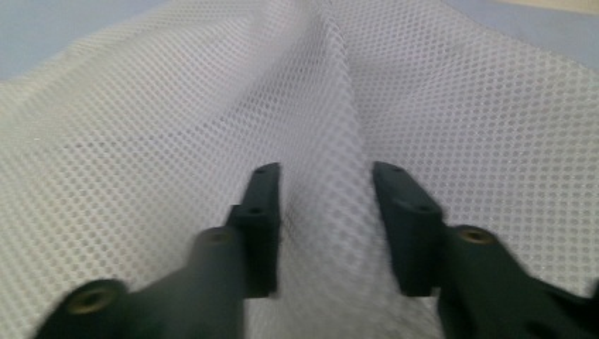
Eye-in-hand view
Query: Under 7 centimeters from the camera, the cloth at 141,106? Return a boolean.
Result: False
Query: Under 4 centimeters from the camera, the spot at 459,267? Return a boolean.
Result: False
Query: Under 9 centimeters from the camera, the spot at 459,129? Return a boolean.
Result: False
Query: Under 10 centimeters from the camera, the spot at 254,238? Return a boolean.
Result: True
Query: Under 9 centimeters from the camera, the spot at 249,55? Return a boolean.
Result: False
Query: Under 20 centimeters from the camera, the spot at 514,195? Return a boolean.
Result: True
